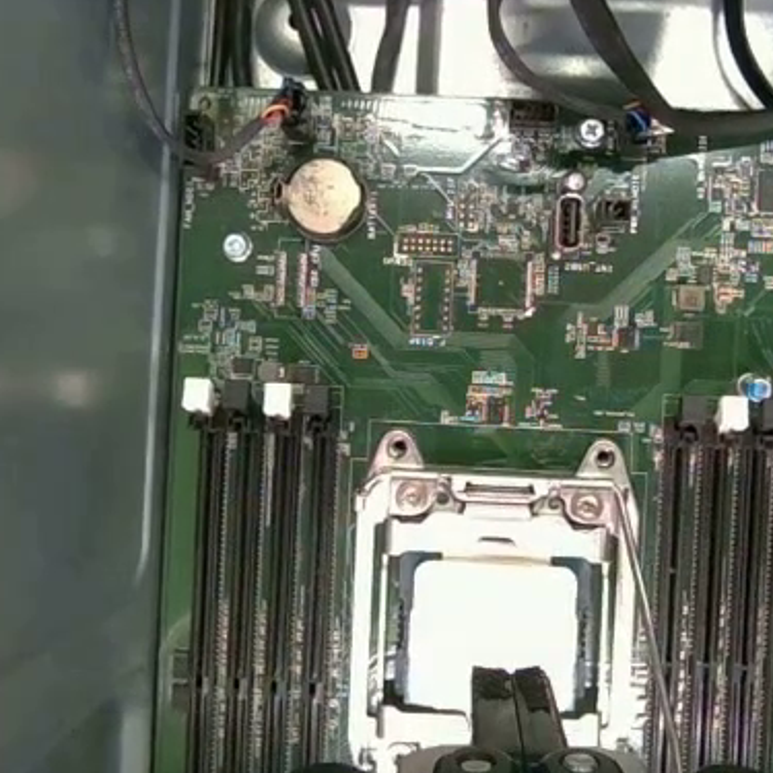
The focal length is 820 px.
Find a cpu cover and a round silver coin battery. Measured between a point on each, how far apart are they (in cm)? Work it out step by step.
Cpu cover: pixel (495, 510), depth: about 21.5 cm
Round silver coin battery: pixel (320, 194), depth: about 21.7 cm
Gap in the image plane: about 9.6 cm
Depth gap = 21.7 - 21.5 = 0.2 cm
Straight-line distance = sqrt(gap in the image plane^2 + depth gap^2) = sqrt(9.6^2 + 0.2^2) = 9.6 cm
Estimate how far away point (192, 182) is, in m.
0.223
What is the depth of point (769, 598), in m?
0.217
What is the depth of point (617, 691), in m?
0.218
